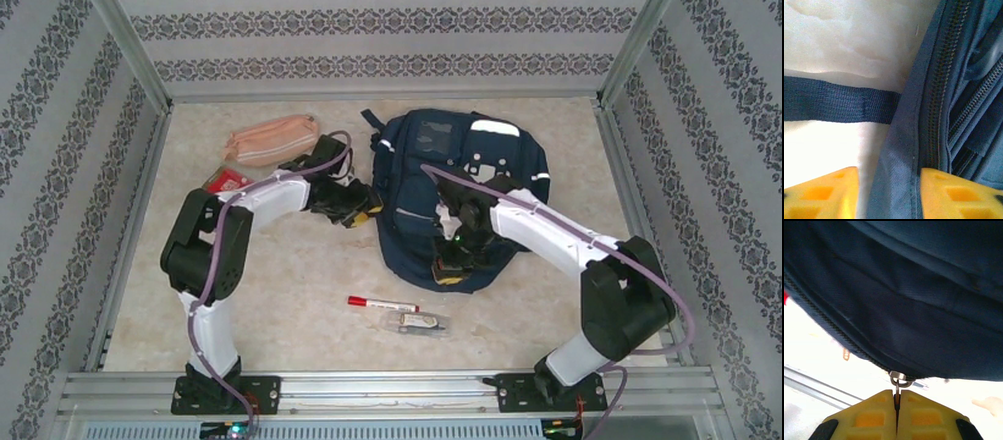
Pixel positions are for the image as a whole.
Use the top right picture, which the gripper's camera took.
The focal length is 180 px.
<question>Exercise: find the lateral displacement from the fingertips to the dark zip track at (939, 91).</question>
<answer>right: 0.023 m</answer>
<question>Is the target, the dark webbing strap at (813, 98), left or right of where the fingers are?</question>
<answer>left</answer>
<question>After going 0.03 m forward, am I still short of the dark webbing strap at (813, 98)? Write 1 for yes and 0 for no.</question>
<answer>0</answer>
